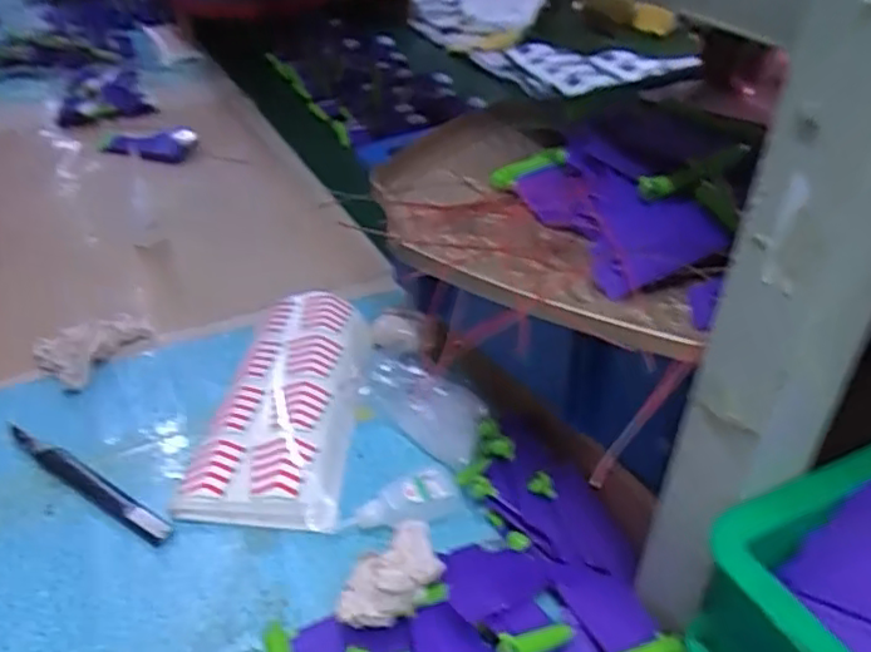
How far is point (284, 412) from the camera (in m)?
0.553
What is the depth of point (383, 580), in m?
0.412
